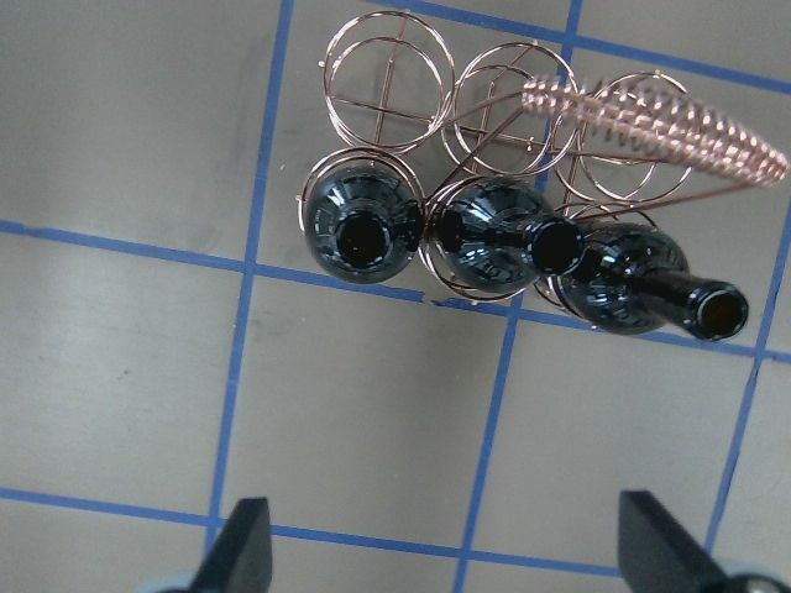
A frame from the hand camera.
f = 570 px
In the wrist view, the vertical jog that puts the tool tip in line with the bottle near (630, 284) is 5.0 centimeters up.
The distance between the lens and the bottle near (630, 284) is 32.6 centimeters.
The lateral move that lines the hand up with the bottle near (630, 284) is 12.0 centimeters to the right.
